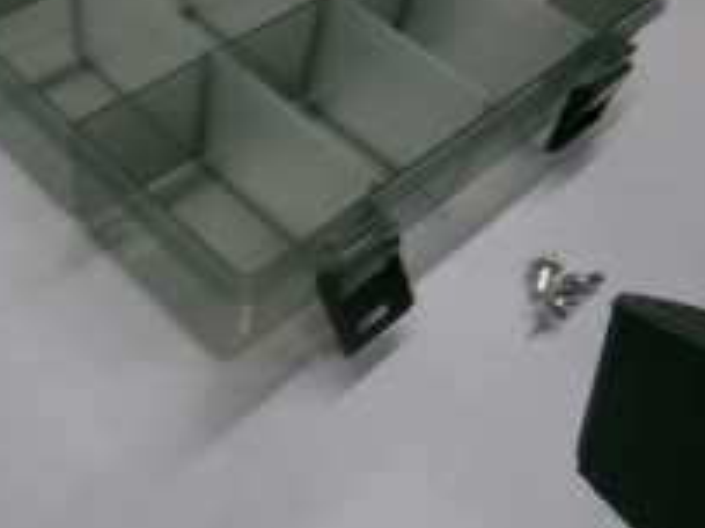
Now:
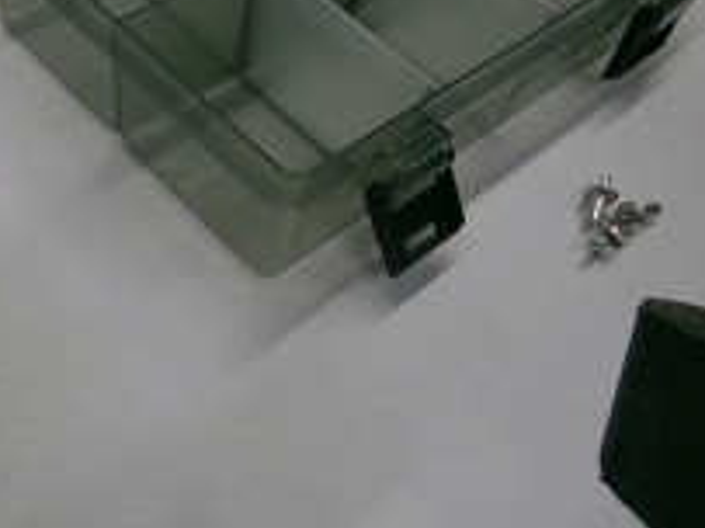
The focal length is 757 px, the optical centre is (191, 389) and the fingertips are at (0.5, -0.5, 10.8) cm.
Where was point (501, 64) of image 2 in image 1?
[442, 154]
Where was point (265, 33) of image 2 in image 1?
[220, 119]
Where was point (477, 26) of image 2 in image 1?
[421, 109]
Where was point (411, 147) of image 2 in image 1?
[359, 238]
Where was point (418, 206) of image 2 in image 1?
[369, 289]
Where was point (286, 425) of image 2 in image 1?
[249, 506]
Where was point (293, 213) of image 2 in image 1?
[246, 308]
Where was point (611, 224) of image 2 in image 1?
[556, 295]
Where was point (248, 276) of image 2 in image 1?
[209, 359]
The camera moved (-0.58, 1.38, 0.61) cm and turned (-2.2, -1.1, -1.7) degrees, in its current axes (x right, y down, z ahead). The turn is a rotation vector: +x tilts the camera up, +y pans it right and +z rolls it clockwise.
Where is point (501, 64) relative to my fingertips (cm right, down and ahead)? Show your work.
Same point in image 1: (442, 154)
Lens distortion: small
Without the rotation = (442, 154) rotated by (2.2, 1.1, 1.7) degrees = (469, 128)
Disparity in y = 128 - 64 = 64 px
Pixels from centre = 128 - 389 = -261 px
Depth = (focal length * move down - pixels from centre * move ahead) / disparity = (757 * 1.38 - (-261) * 0.61) / 64 = (1044.66 - (-159.21)) / 64 = 1203.87 / 64 = 18.8 cm
Right of the camera ~ 7.8 cm
Down from the camera ~ -8.2 cm
Offset = (right, down, depth) - fingertips = (7.8, -8.2, 18.8) - (0.5, -0.5, 10.8) = (7.3, -7.7, 8.0) cm
Between the fingers? no
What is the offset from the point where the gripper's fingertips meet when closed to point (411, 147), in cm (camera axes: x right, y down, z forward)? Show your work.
Same point in image 1: (359, 238)
Lens distortion: small
Without the rotation = (359, 238) rotated by (2.2, 1.1, 1.7) degrees = (381, 212)
Disparity in y = 212 - 147 = 65 px
Pixels from centre = 212 - 389 = -177 px
Depth = (focal length * move down - pixels from centre * move ahead) / disparity = (757 * 1.38 - (-177) * 0.61) / 65 = (1044.66 - (-107.97)) / 65 = 1152.63 / 65 = 17.7 cm
Right of the camera = (x - centre x) * depth / focal length = (411 - 191) * 17.7 / 757 = 5.1 cm
Down from the camera = (y - centre y) * depth / focal length = (147 - 389) * 17.7 / 757 = -5.7 cm
Offset = (right, down, depth) - fingertips = (5.1, -5.7, 17.7) - (0.5, -0.5, 10.8) = (4.6, -5.2, 6.9) cm
Between the fingers? no
